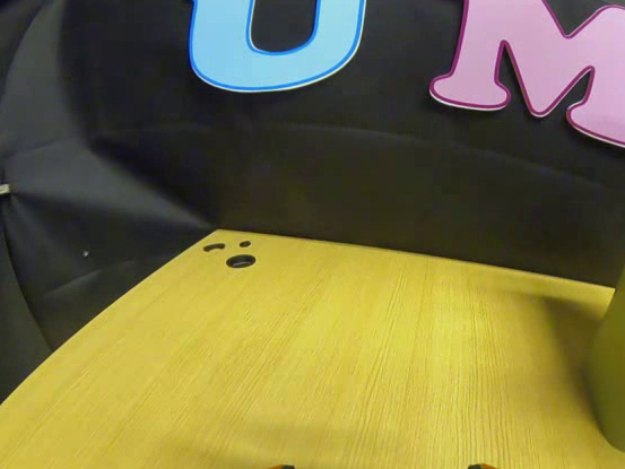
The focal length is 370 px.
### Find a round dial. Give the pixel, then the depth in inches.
This image doesn't seem to have a round dial in it.

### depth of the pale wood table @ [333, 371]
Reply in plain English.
The pale wood table @ [333, 371] lies at roughly 14.5in from the camera.

